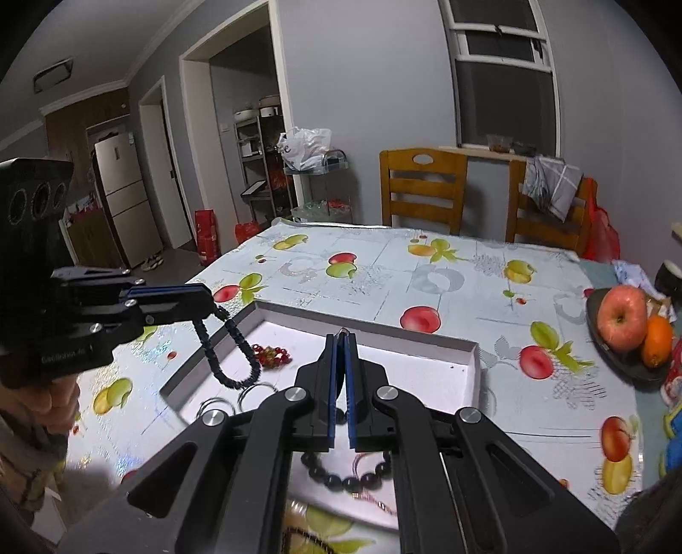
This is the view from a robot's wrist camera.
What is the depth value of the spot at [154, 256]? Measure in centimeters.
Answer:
285.4
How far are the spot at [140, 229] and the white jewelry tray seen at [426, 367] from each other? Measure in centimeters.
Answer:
366.4
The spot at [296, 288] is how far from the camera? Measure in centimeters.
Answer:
44.3
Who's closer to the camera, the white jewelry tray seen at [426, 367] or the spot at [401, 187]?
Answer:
white jewelry tray seen at [426, 367]
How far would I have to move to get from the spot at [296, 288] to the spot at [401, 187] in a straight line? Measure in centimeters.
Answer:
91.7
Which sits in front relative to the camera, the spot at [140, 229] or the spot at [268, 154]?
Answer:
spot at [268, 154]
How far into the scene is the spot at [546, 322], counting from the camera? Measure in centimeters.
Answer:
28.5
